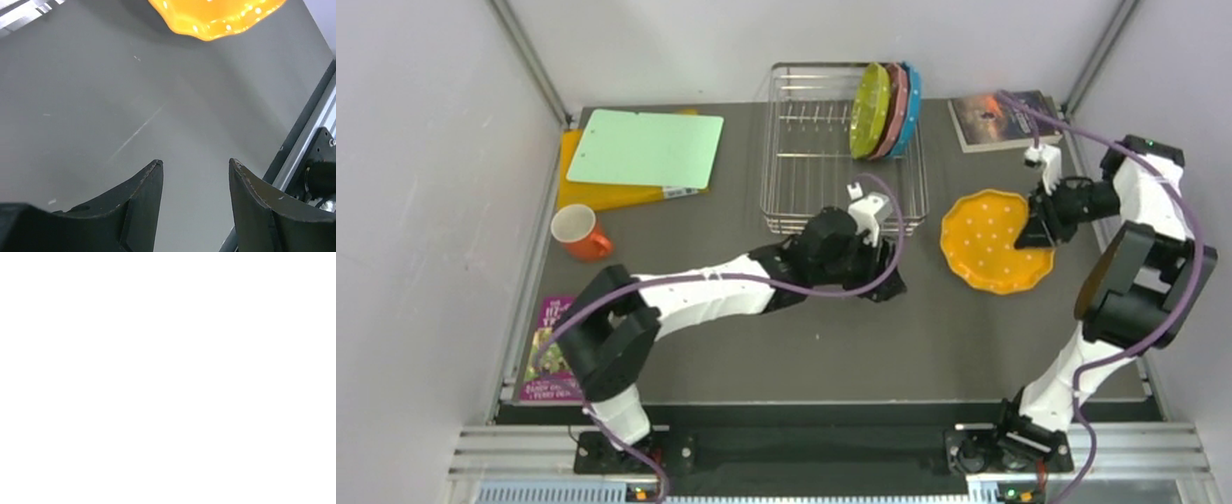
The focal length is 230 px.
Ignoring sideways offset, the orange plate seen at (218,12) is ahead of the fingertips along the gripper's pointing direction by 7.8 inches.
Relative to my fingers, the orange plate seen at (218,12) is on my right.
